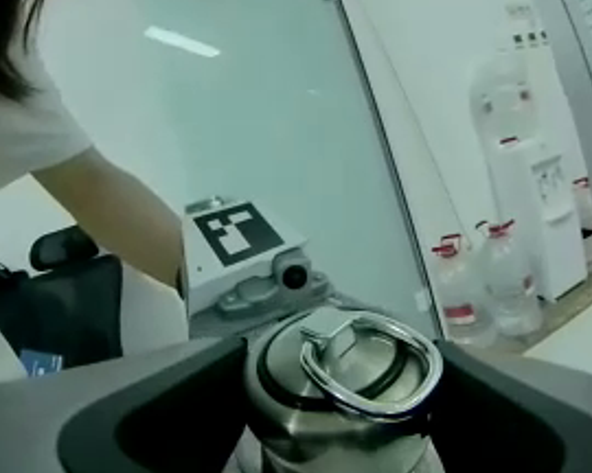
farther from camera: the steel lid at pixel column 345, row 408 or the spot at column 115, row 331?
spot at column 115, row 331
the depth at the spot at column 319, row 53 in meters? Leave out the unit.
1.22
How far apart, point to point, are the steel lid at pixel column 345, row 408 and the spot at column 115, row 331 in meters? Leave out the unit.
1.39
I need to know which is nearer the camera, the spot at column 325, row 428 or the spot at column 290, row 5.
spot at column 325, row 428
